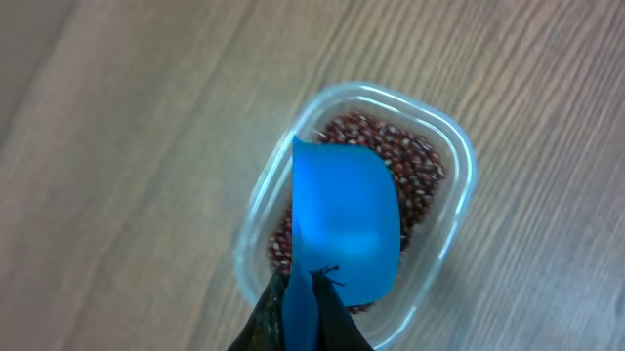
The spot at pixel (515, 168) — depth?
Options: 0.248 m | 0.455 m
0.248 m
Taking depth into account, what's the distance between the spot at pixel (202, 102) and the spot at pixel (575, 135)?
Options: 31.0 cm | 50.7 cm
31.0 cm
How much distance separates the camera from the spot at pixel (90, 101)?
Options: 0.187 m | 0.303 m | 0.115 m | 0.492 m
0.303 m
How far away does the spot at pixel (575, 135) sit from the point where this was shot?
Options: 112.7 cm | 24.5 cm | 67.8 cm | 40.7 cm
24.5 cm
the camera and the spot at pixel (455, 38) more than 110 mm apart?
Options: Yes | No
Yes
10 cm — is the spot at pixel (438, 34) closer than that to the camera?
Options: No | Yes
No
